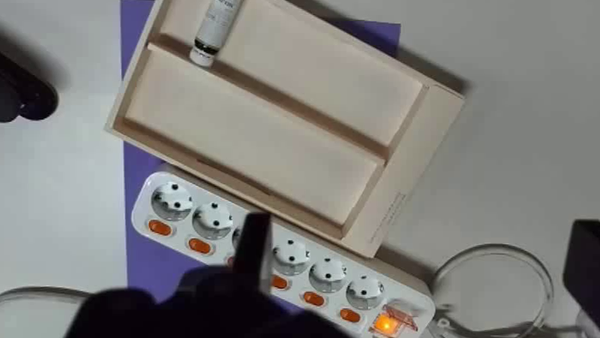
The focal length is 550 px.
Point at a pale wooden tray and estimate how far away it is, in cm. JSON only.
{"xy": [418, 164], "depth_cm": 52.9}
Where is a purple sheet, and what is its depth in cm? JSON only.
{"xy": [158, 270], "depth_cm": 58.7}
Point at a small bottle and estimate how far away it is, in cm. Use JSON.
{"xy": [218, 18], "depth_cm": 48.1}
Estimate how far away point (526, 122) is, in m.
0.54
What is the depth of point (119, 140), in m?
0.54
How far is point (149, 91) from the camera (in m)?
0.52
